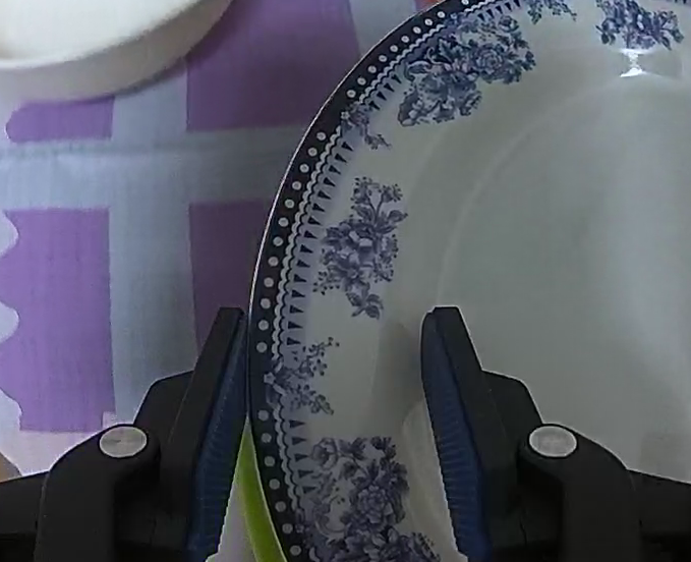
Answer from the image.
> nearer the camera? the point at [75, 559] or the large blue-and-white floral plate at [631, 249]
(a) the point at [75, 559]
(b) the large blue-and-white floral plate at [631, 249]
a
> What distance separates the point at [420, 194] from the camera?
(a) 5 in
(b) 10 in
a
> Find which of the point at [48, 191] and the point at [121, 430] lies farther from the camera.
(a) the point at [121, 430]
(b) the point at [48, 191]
b
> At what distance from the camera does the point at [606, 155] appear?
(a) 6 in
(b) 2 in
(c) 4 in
a
